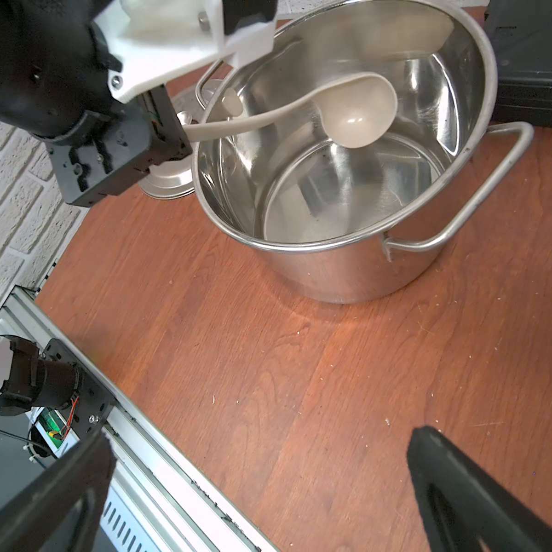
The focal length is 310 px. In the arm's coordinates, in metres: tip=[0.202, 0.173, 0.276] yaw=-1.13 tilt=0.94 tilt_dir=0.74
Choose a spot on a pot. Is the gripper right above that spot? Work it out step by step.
Pot: at (338, 277)
Going straight down, the gripper lands at: (361, 427)
Gap right in the picture: about 0.003 m
Gap up in the picture: about 0.121 m
Picture right, in the arm's axes = (cos(yaw), sin(yaw)) = (cos(-1.13), sin(-1.13)) = (0.427, -0.904)
Picture up, in the arm's axes = (-sin(yaw), cos(yaw)) = (0.904, 0.427)
Move = gap right * picture right + gap up * picture up = 0.003 * (0.427, -0.904) + 0.121 * (0.904, 0.427) = (0.111, 0.049) m
Goal = tip + move = (0.202, 0.173) + (0.111, 0.049) = (0.313, 0.222) m
Length of the move = sqrt(0.111^2 + 0.049^2) = 0.121 m
Lined up (within 0.02 m)? 0.121 >= 0.02, so no
